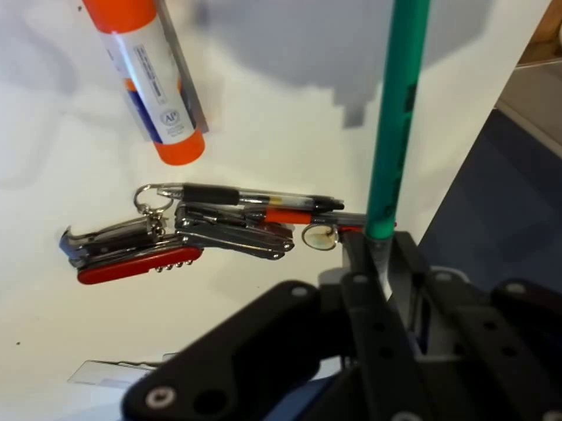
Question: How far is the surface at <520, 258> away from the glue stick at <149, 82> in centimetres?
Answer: 86.4 centimetres.

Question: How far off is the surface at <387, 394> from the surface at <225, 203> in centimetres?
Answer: 23.5 centimetres.

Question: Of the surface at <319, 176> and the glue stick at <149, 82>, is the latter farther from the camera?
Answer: No.

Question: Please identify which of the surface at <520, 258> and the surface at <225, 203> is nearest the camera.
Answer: The surface at <225, 203>.

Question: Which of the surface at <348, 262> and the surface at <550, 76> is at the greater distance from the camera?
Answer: The surface at <550, 76>.

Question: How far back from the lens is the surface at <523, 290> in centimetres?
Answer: 11.4 centimetres.

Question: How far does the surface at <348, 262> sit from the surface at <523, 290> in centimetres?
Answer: 5.5 centimetres.

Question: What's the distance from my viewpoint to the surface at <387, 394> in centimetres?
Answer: 7.4 centimetres.

